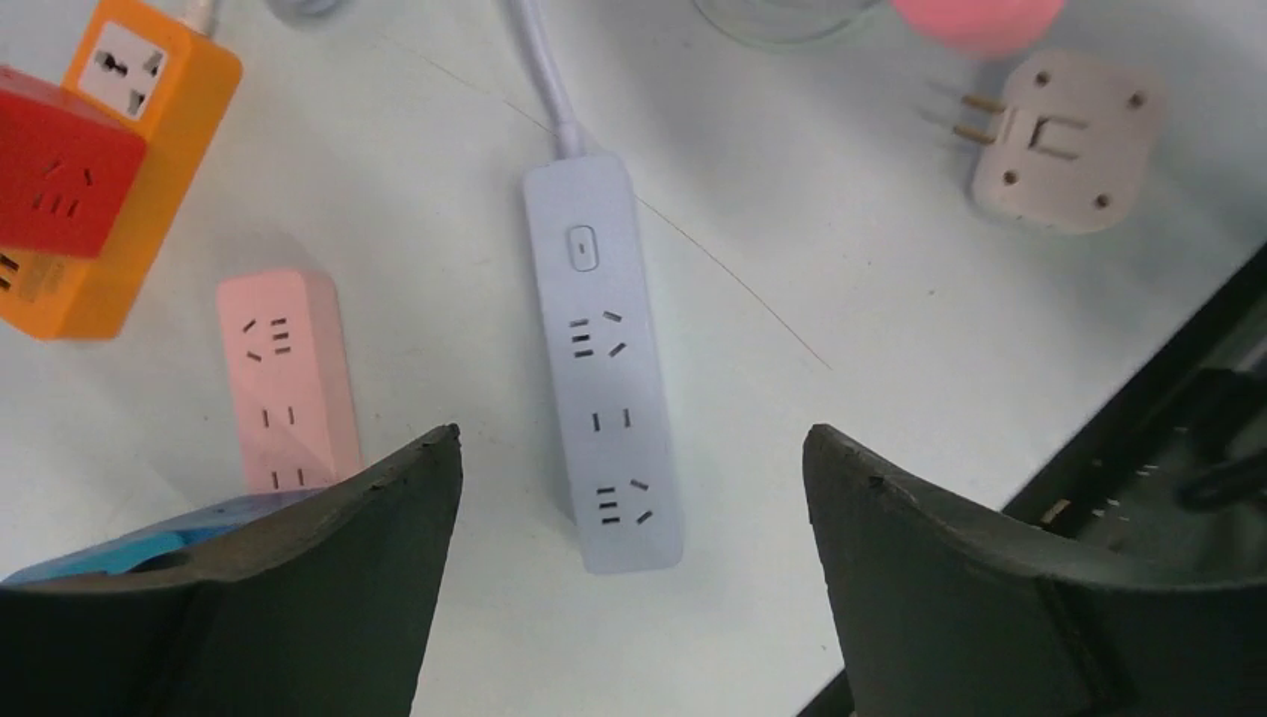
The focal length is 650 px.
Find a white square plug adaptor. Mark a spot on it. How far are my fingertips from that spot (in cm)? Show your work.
Where the fingertips would meet: pixel (631, 441), depth ≈ 14.9 cm
White square plug adaptor: pixel (1070, 138), depth ≈ 25.1 cm
Forward = object depth − fingertip depth = 25.1 − 14.9 = 10.2 cm
Right of the fingertips ≈ 17.2 cm
Down from the fingertips ≈ -10.6 cm
Total distance = √(forward² + right² + down²) = √(10.2² + 17.2² + (-10.6)²) = 22.6 cm
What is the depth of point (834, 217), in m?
0.28
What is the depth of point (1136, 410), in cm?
27.0
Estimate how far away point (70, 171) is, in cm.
25.2
